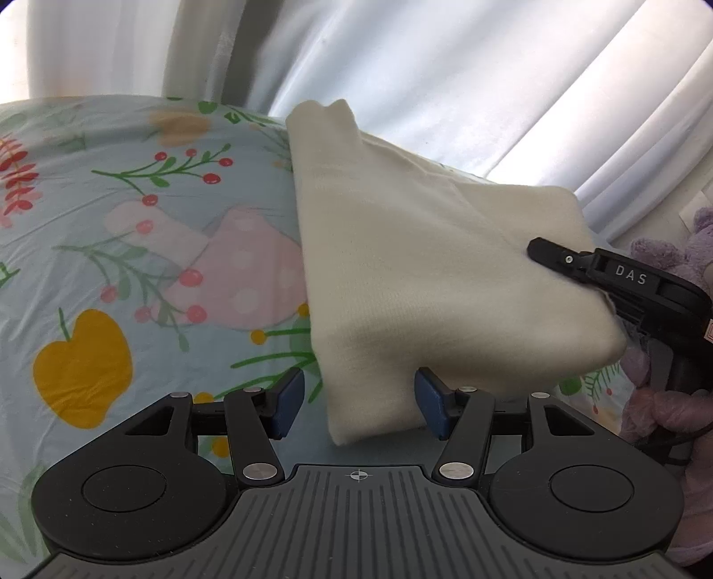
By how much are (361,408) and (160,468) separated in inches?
3.80

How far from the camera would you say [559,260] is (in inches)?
7.85

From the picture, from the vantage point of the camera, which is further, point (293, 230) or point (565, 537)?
point (293, 230)

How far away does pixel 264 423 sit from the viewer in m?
0.091

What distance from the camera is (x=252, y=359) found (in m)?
0.174

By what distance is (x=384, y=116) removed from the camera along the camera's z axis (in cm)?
37.9

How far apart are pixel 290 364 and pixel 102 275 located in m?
0.130

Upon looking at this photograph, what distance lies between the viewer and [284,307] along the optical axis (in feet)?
0.653

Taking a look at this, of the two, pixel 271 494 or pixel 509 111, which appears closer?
pixel 271 494

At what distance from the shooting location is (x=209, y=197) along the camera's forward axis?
21.8 centimetres

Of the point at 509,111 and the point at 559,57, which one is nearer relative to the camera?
the point at 559,57

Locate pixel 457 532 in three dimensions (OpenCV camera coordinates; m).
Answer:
(0.017, 0.040, 0.043)

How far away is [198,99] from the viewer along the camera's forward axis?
292 mm

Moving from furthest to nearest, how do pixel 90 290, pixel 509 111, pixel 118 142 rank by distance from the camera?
pixel 509 111
pixel 118 142
pixel 90 290

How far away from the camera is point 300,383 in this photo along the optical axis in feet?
0.403

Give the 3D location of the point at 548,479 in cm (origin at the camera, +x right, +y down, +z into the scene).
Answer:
(3.9, 3.8, 5.2)

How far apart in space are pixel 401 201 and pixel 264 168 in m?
0.121

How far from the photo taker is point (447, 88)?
13.62 inches

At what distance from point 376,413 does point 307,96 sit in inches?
13.68

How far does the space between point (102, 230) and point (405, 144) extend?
1.264 ft

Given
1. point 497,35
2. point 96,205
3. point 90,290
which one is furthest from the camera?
point 497,35

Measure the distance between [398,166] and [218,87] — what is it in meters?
0.231

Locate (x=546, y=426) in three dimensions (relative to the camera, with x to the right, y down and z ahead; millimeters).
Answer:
(48, 34, 71)
